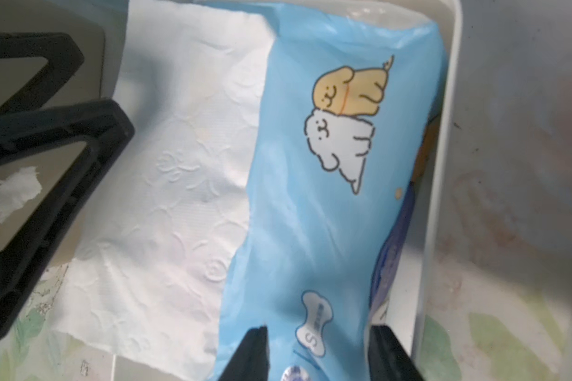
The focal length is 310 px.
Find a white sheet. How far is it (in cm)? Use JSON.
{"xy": [187, 187], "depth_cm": 12.4}
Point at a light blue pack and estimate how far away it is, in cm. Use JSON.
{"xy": [342, 162], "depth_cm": 10.0}
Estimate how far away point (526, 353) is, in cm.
12.6
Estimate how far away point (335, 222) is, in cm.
9.8
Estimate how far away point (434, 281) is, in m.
0.14
